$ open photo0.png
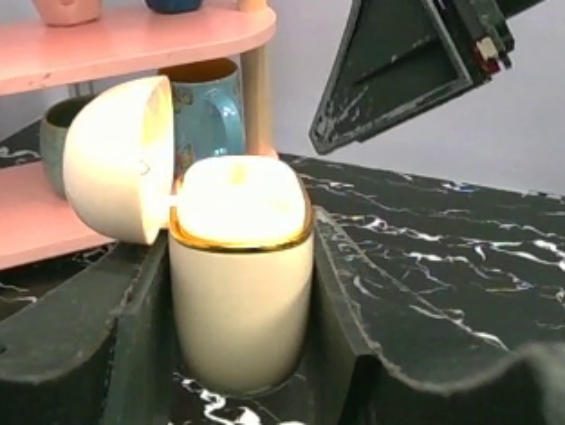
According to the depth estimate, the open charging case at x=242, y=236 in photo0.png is 10.1 centimeters from the camera.
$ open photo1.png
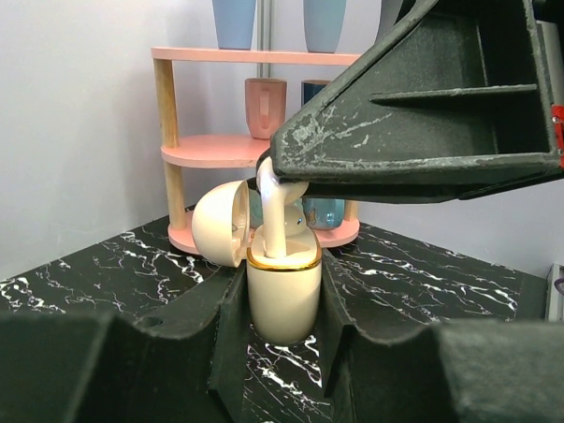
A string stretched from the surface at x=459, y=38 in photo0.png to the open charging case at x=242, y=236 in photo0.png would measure 22.8 centimeters.
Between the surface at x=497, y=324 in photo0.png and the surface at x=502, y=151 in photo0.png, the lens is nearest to the surface at x=497, y=324 in photo0.png.
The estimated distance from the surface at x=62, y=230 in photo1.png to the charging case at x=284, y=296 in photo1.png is 69.1 centimeters.
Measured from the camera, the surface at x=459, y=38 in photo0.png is 29.9 centimeters away.
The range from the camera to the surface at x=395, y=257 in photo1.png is 71.4 centimeters.
